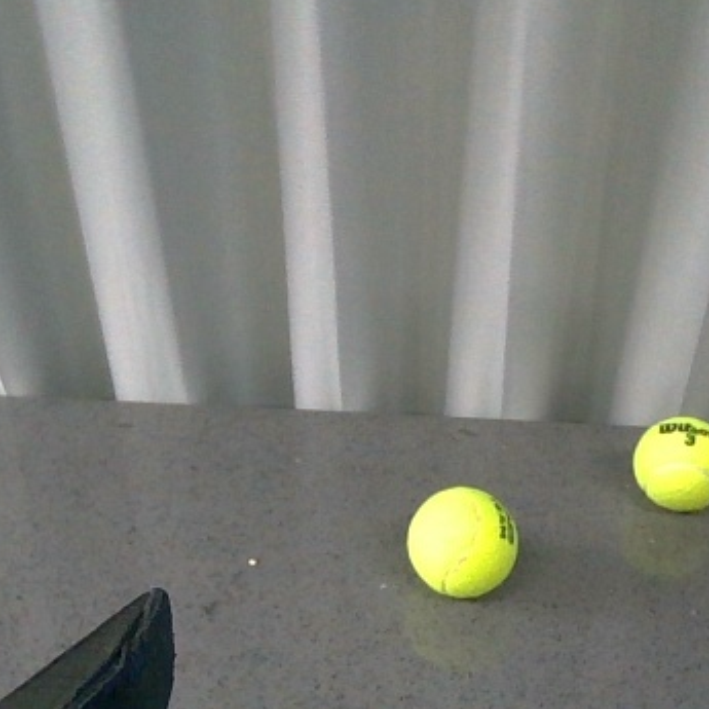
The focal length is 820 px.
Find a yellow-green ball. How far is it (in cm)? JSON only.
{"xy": [461, 539], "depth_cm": 48.1}
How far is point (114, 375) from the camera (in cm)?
70.8
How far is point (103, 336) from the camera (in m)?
0.69
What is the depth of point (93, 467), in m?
0.61
